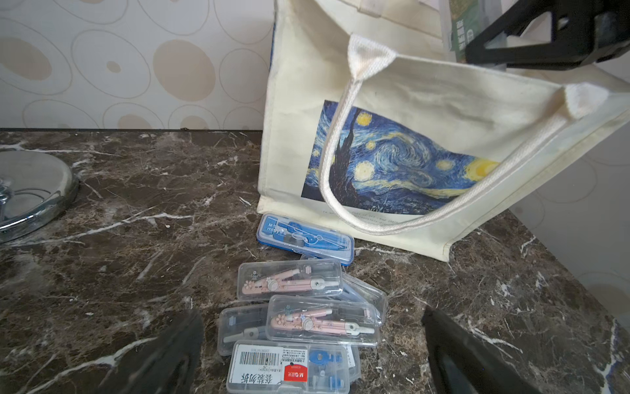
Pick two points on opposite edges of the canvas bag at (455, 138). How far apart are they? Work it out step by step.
Actual size ≈ 34.3 cm
Edges: (267, 88), (565, 167)
Size in the image = √((565 − 267)² + (167 − 88)²) = 308 px
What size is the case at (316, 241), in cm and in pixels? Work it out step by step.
Actual size ≈ 15.6 cm
Edges: (259, 226), (353, 251)
Size in the image = √((353 − 259)² + (251 − 226)²) = 97 px
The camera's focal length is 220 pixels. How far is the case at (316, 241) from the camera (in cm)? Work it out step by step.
Depth = focal length × actual size ÷ size in the image = 220 × 15.6 ÷ 97 = 35.4 cm
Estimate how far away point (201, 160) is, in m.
0.422
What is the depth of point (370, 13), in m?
0.311
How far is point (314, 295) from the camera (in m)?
0.290
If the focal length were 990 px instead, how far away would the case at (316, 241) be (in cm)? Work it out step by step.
Depth = focal length × actual size ÷ size in the image = 990 × 15.6 ÷ 97 = 159.2 cm
